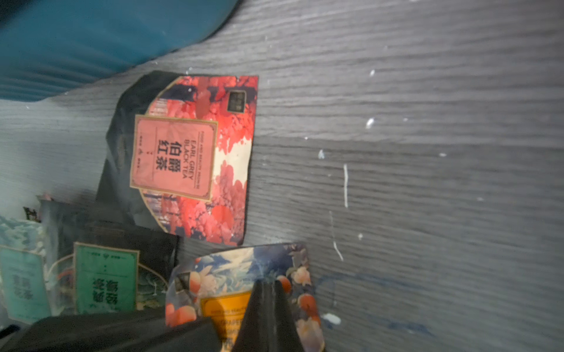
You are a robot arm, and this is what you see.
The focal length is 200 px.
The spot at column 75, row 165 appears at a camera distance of 15.2 centimetres.
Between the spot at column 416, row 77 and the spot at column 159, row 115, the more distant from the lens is the spot at column 159, row 115.
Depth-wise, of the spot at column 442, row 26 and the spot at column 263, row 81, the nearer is the spot at column 442, row 26.
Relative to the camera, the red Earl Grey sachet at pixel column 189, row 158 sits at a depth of 10.1 centimetres.
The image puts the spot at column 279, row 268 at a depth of 9.1 centimetres.
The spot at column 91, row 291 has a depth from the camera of 11.7 centimetres.
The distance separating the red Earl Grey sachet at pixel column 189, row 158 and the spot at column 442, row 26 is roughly 11.3 centimetres.
